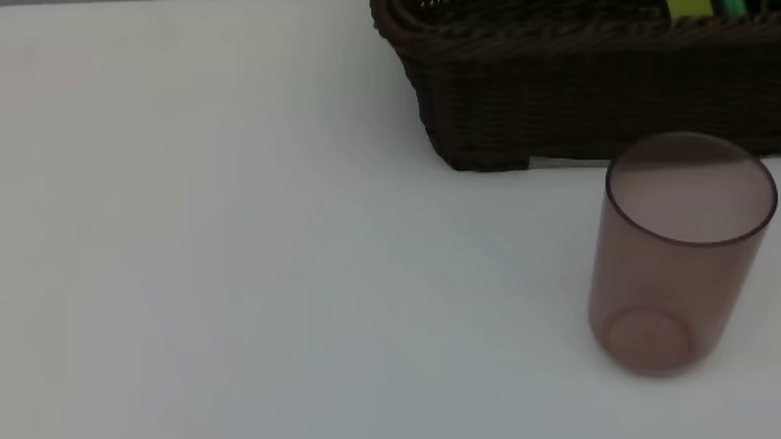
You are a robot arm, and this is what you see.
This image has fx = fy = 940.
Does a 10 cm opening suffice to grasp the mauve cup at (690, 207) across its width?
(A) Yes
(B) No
A
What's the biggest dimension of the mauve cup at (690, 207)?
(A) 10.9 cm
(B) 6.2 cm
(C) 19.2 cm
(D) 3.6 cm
A
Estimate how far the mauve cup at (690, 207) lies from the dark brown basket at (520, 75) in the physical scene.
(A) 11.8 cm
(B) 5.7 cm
A
